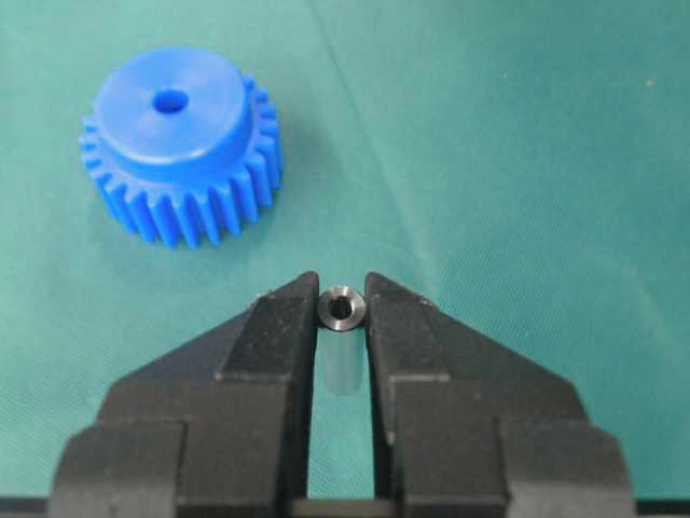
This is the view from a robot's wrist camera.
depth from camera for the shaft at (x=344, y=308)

149 mm

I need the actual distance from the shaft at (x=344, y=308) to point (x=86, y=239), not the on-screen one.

181 mm

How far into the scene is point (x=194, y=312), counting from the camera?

276 mm

